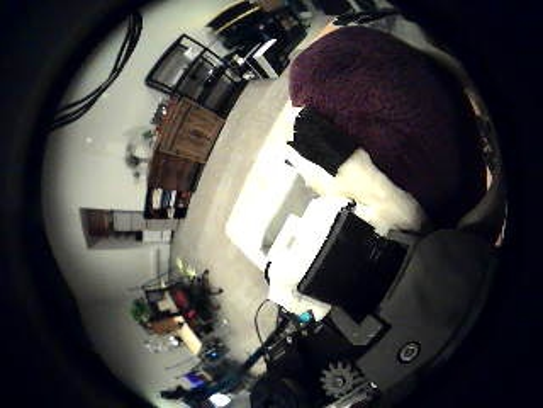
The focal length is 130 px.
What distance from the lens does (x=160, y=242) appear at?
229.8 cm

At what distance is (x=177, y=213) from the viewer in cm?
213.9

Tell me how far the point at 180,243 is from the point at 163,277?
4.480 ft

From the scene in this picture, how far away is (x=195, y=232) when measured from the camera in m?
2.014

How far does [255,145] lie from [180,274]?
3.237 meters

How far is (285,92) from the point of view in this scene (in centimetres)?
126.4

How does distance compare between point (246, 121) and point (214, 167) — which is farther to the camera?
point (214, 167)

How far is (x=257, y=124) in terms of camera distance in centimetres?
144.3

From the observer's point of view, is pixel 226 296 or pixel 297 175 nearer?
pixel 297 175

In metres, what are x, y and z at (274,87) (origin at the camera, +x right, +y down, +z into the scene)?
(0.038, -1.529, 1.368)

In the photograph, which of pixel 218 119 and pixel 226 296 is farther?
pixel 218 119

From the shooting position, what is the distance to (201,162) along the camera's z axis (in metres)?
1.842

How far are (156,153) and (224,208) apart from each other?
4.127ft

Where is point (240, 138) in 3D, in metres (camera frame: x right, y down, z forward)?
(-0.411, -0.829, 1.573)

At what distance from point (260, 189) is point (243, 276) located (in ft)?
4.701

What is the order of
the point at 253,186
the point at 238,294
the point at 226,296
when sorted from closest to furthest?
the point at 253,186
the point at 238,294
the point at 226,296

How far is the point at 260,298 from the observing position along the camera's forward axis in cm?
128.7

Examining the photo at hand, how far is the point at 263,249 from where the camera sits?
21.2 centimetres

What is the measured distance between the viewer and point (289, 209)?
0.221 metres

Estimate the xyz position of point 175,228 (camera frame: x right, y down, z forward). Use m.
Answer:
(-2.113, 0.604, 2.404)

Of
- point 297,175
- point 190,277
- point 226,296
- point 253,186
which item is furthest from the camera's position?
point 190,277

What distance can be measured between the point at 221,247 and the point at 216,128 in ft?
5.814

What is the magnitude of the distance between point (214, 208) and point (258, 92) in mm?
1797
